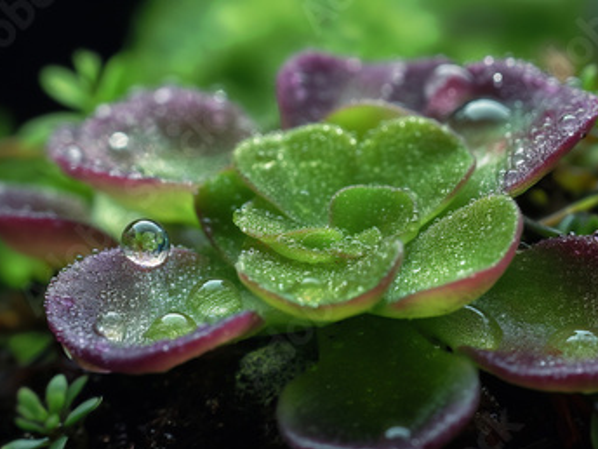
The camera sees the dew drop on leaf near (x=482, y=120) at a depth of 0.114 m.
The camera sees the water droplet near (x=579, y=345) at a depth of 0.093 m.
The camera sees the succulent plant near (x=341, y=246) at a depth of 0.100 m.
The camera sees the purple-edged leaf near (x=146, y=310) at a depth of 0.099 m.
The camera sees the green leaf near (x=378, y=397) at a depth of 0.093 m.
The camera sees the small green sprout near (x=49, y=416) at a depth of 0.100 m.
